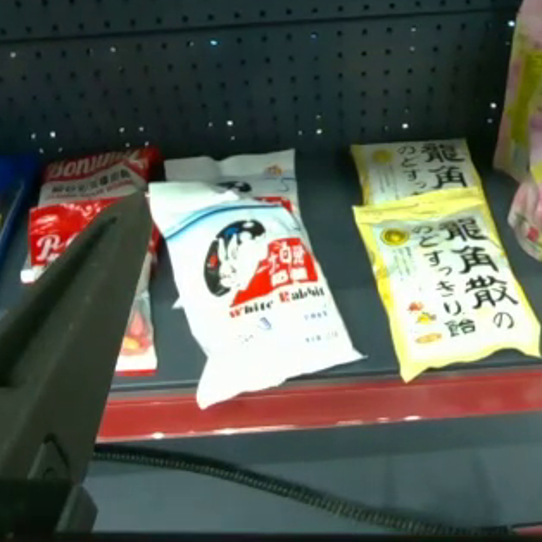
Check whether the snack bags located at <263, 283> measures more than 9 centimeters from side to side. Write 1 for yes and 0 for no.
1

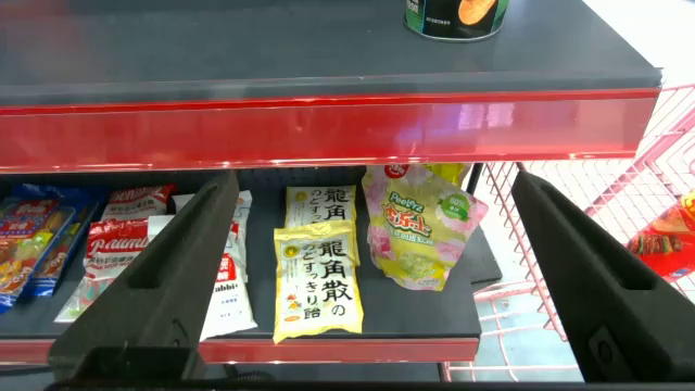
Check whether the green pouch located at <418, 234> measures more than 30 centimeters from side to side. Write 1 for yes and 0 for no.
0

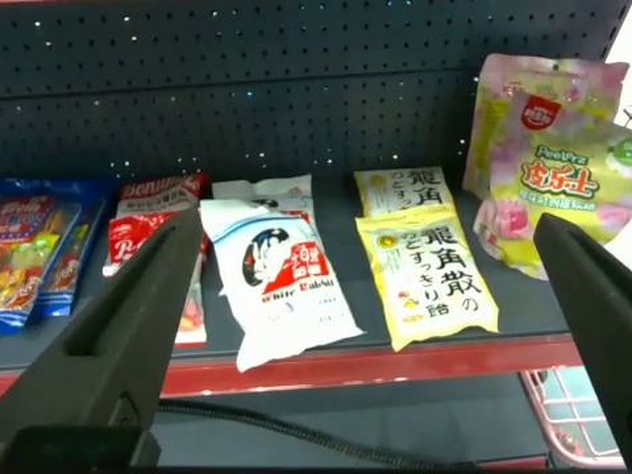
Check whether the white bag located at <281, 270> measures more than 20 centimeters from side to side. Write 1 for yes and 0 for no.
0

